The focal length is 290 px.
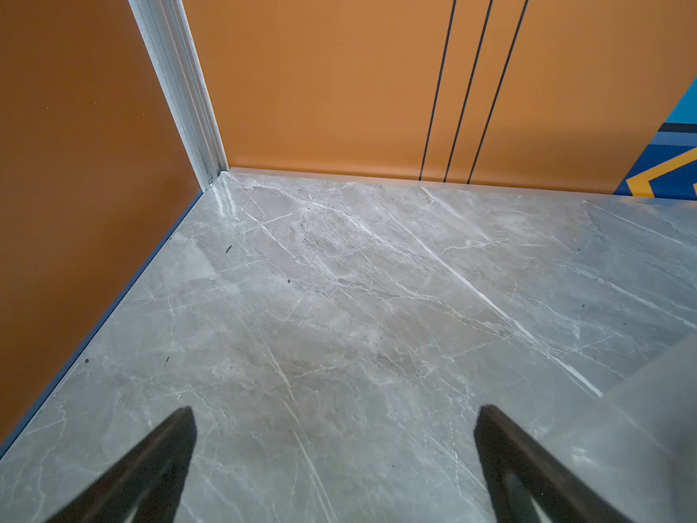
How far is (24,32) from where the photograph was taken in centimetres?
22.2

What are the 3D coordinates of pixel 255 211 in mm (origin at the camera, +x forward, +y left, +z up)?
(382, 125, 63)

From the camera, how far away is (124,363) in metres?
0.245

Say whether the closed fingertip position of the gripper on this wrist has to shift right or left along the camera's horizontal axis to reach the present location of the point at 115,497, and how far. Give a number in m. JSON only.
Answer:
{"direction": "left", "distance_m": 0.046}

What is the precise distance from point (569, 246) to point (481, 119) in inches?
7.34

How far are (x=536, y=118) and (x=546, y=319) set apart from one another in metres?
0.257

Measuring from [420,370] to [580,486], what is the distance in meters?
0.185

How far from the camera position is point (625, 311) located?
284 mm

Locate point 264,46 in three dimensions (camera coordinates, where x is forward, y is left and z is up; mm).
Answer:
(366, 109, 257)

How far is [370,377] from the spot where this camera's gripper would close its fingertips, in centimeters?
15.1

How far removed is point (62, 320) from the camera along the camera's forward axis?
0.268m

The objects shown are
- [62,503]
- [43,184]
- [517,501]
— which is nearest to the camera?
[517,501]

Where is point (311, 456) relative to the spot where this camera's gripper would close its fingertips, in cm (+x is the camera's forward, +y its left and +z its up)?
(10.8, 2.3, -7.7)

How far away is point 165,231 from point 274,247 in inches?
7.04

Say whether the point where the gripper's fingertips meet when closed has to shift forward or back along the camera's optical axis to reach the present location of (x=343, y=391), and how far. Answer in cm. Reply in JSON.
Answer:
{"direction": "forward", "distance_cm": 13.7}

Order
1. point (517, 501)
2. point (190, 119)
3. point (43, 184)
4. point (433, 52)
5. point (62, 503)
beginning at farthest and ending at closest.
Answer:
point (190, 119) > point (433, 52) > point (43, 184) > point (62, 503) > point (517, 501)

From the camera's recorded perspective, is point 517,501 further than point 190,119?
No

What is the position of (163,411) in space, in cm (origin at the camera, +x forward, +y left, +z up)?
(22.1, 14.3, -10.8)

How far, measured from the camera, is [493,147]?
0.419 meters

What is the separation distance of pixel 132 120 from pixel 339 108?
0.837 ft

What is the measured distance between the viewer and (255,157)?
476 millimetres

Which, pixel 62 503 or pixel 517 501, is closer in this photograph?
pixel 517 501

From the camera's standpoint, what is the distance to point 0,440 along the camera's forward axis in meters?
0.216

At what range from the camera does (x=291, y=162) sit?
1.557ft

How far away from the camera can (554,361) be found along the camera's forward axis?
25.2cm

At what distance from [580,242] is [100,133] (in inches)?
21.18

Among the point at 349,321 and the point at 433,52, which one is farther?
the point at 433,52
